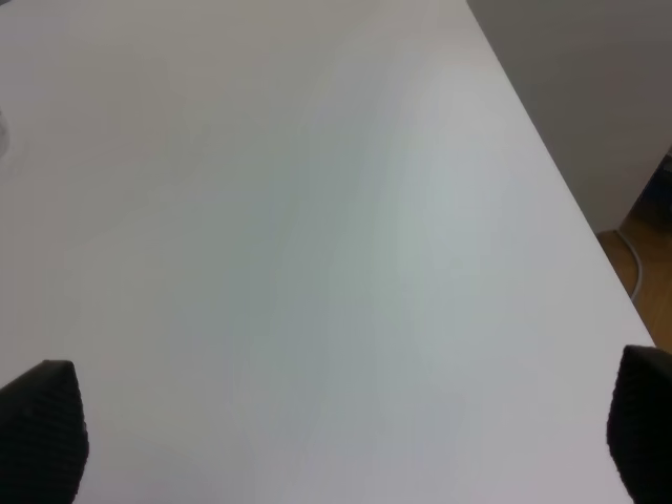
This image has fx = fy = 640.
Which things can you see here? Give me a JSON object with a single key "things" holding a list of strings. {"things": ["white surface", "two black gripper fingertips", "grey wall or panel", "brown wooden floor", "pale cable", "dark object at the right edge"]}
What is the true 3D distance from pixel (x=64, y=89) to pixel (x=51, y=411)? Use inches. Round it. The distance separating pixel (x=64, y=89) and pixel (x=51, y=411) is roughly 19 in.
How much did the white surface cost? The photo doesn't show a price, so I can't tell what it cost.
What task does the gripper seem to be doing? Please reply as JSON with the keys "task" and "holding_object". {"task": "unclear; the open gripper is over a mostly bare white surface", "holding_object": false}
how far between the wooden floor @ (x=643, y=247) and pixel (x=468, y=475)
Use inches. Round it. A straight line from the wooden floor @ (x=643, y=247) to pixel (x=468, y=475) would be 51 in long.
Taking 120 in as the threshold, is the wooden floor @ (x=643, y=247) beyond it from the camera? No
